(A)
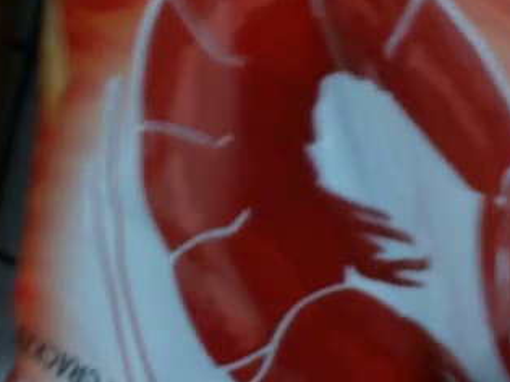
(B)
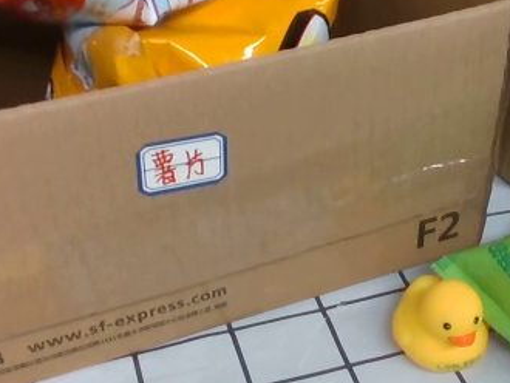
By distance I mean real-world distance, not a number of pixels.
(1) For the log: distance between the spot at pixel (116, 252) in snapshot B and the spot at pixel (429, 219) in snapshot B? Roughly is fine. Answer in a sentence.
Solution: The segment joining the spot at pixel (116, 252) in snapshot B and the spot at pixel (429, 219) in snapshot B has a length of 162 mm.
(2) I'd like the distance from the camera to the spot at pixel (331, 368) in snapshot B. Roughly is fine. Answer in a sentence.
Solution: The z-distance from the camera to the spot at pixel (331, 368) in snapshot B is 444 mm.
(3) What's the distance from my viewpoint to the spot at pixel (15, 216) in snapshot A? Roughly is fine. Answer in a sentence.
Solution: Relative to the camera, the spot at pixel (15, 216) in snapshot A sits at a depth of 217 mm.
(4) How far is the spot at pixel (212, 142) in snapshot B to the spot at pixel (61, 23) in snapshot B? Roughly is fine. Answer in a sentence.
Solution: The actual distance between the spot at pixel (212, 142) in snapshot B and the spot at pixel (61, 23) in snapshot B is close to 104 mm.
